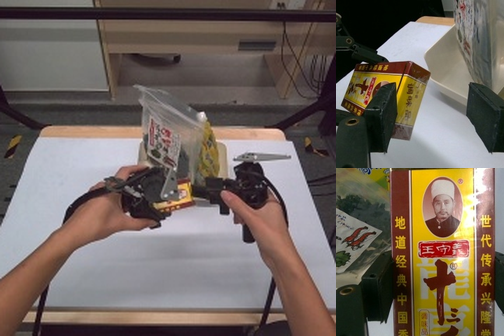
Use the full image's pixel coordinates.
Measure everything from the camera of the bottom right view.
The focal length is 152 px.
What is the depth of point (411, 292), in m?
0.080
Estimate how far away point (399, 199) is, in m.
0.079
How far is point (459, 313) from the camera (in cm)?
7.9
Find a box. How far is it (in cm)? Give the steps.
Location: (442, 255)
Endpoints: (392, 252), (494, 252)
Size in the image = 494 - 392 = 102 px
Real size: about 5.2 cm
Depth = focal length * real size / size in the image = 152 * 5.2 / 102 = 7.7 cm
